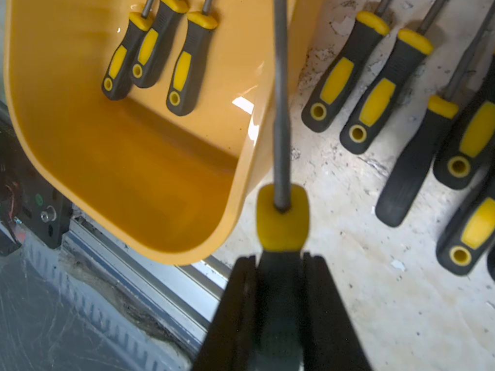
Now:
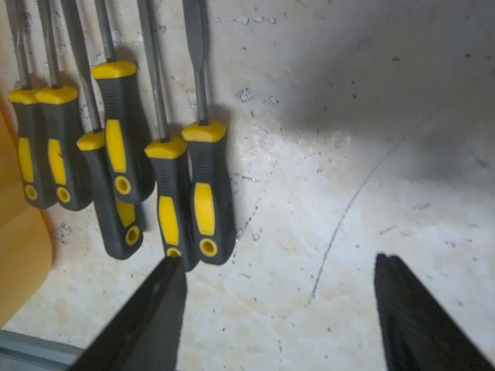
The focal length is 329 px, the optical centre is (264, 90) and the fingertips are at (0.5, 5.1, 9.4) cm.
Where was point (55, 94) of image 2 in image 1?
[426, 42]
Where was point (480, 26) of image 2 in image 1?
out of view
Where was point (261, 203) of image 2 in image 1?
out of view
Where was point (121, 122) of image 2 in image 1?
out of view
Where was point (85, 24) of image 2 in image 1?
out of view
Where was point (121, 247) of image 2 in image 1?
[399, 214]
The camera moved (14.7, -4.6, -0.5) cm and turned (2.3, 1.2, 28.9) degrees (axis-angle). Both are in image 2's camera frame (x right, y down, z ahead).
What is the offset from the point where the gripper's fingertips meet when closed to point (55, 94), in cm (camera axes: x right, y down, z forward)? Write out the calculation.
Same point in image 1: (426, 42)
Lens distortion: small
Corrected for the turn = (426, 42) rotated by (-2.3, -1.2, -28.9) degrees = (377, -14)
Shift in x = 377 − 55 = 322 px
Pixels from centre = 377 − 264 = 113 px
Depth = (focal length × move right − pixels from centre × move ahead) / shift = (329 × 14.7 − 113 × (-0.5)) / 322 = (4836.3 − (-56.5)) / 322 = 4892.8 / 322 = 15.2 cm
Right of the camera = (x − centre x) × depth / focal length = (55 − 264) × 15.2 / 329 = -9.7 cm
Down from the camera = (y − centre y) × depth / focal length = (94 − 90) × 15.2 / 329 = 0.2 cm
From the fingertips = (right, down, depth) − fingertips = (-9.7, 0.2, 15.2) − (0.5, 5.1, 9.4) = (-10.2, -4.9, 5.8) cm
If I closed now, would that point be between the fingertips? no
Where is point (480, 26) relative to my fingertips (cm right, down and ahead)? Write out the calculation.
Same point in image 1: out of view, so can't triangulate
Depth ≈ 10.1 cm
Right of the camera ≈ 6.6 cm
Down from the camera ≈ -1.8 cm
From the fingertips = (right, down, depth) − fingertips = (6.6, -1.8, 10.1) − (0.5, 5.1, 9.4) = (6.1, -6.9, 0.7) cm
If I closed now, would that point be between the fingertips? no
